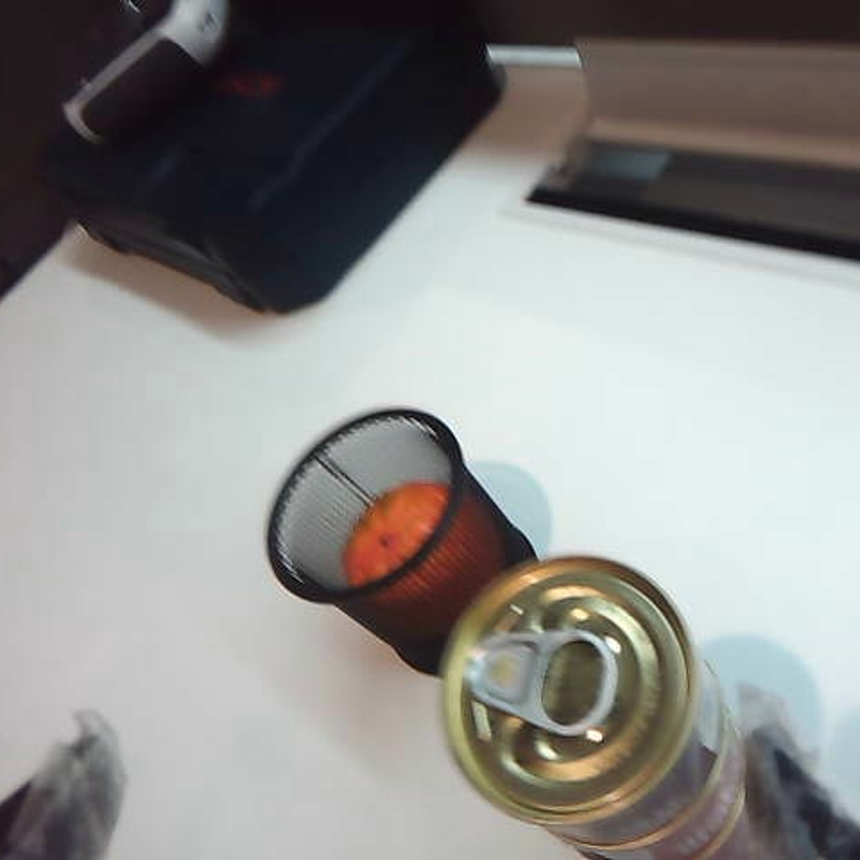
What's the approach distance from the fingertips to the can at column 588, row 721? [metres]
0.046 m.
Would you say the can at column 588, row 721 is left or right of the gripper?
Right.
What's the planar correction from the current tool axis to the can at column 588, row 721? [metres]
0.025 m to the right, 0.052 m down.
